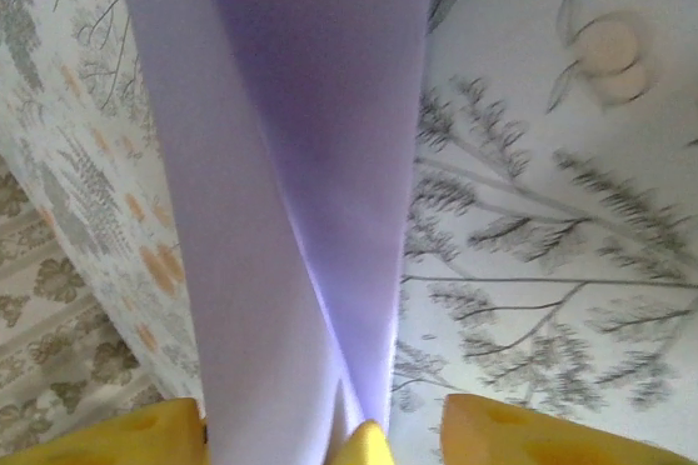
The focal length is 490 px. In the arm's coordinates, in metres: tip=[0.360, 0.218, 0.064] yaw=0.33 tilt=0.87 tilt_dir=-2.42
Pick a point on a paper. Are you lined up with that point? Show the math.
Paper: at (293, 65)
Spot straight below the gripper: (475, 284)
Offset right in the picture ≈ -0.050 m
Offset up in the picture ≈ 0.043 m
Picture right, in the arm's axes = (cos(yaw), sin(yaw)) = (cos(0.33), sin(0.33)) = (0.946, 0.324)
Picture up, in the arm's axes = (-sin(yaw), cos(yaw)) = (-0.324, 0.946)
Move = offset right · picture right + offset up · picture up = -0.050 · (0.946, 0.324) + 0.043 · (-0.324, 0.946) = (-0.061, 0.024) m
Goal = tip + move = (0.360, 0.218) + (-0.061, 0.024) = (0.299, 0.242) m
Length of the move = √((-0.061)² + 0.024²) = 0.066 m
Lined up (within 0.02 m)? 0.066 ≥ 0.02, so no
